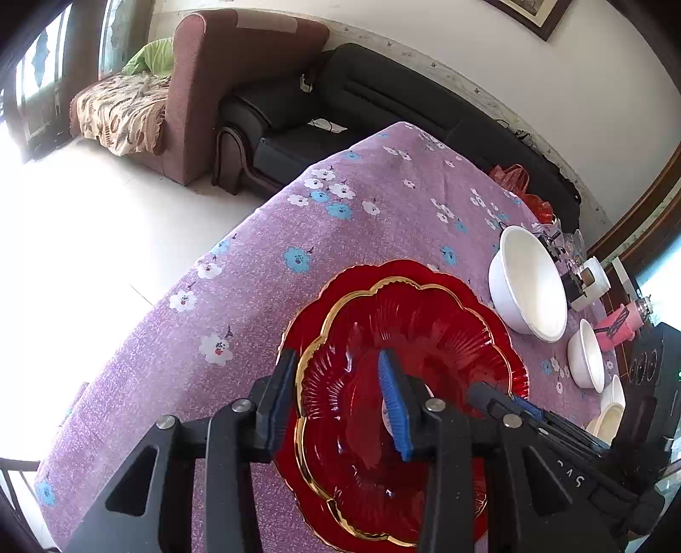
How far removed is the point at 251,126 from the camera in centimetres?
94.2

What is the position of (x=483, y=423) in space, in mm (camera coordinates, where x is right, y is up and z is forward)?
(47, -45, 68)

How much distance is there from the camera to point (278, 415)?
74 mm

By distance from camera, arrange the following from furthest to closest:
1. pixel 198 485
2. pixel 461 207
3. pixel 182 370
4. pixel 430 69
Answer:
pixel 430 69 → pixel 461 207 → pixel 182 370 → pixel 198 485

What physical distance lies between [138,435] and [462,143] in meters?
1.519

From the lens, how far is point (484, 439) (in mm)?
62

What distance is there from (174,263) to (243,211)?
17.32 inches

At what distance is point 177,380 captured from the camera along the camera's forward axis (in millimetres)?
123

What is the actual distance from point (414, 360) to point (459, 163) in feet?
1.803

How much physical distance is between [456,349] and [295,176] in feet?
3.382

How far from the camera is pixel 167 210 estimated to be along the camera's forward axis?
41.16 inches

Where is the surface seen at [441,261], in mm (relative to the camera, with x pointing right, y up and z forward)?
(113, 28, 277)

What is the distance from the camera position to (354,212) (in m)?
0.249

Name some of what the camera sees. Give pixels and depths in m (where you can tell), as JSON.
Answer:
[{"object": "smaller white bowl", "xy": [588, 357]}, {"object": "larger plate", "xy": [507, 357], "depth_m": 0.168}, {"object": "large white bowl", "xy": [528, 284], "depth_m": 0.299}]

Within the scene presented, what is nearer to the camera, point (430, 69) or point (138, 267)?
point (138, 267)

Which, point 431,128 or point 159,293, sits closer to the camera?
point 159,293

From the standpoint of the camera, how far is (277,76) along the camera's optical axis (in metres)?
1.020

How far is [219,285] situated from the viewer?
166 millimetres
